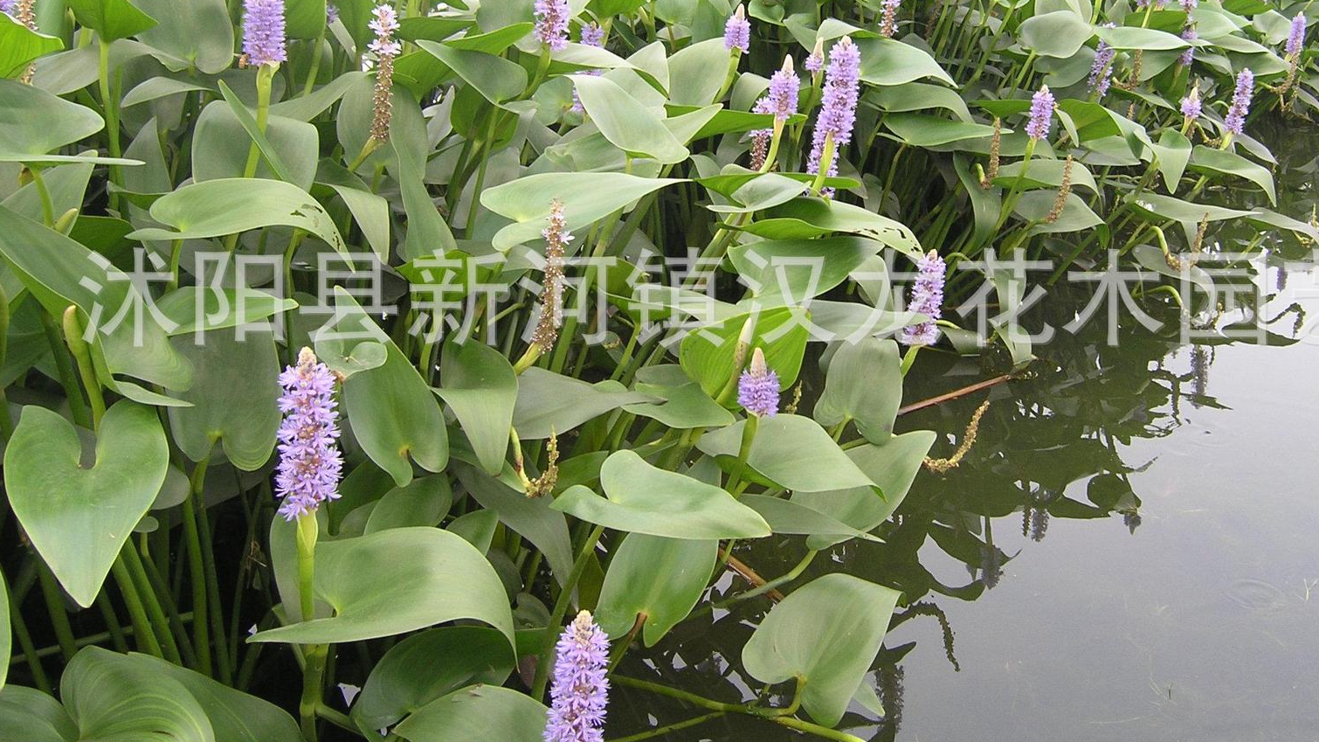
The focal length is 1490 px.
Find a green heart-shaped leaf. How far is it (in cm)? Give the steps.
Pixel: (84, 488)
Edges: (58, 580), (117, 401)
Span in the image = sqrt((117 - 58)^2 + (580 - 401)^2) = 188 px
Actual span ≈ 14.0 cm
Depth = focal length * actual span / span in the image = 1490 * 14.0 / 188 = 111.0 cm
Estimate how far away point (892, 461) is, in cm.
133.0
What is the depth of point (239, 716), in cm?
116.6
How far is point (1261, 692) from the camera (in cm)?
135.4
